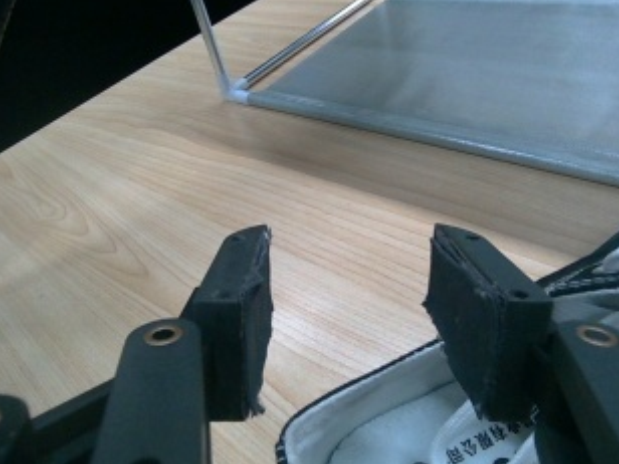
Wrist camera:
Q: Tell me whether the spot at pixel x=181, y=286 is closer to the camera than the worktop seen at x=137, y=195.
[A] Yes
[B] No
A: A
